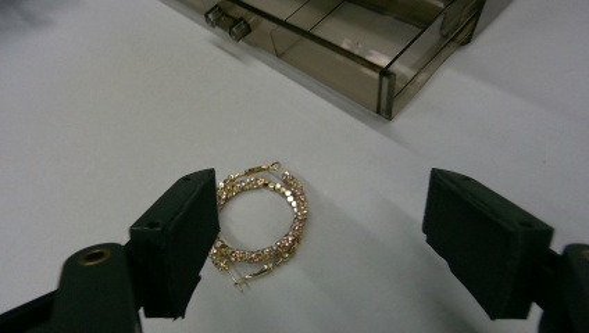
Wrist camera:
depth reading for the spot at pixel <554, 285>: 2.3 in
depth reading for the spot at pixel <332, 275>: 4.5 in
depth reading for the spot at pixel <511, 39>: 6.2 in
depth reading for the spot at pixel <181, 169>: 6.0 in
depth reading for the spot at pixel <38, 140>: 7.2 in
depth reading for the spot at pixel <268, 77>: 6.9 in
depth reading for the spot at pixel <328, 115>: 6.0 in
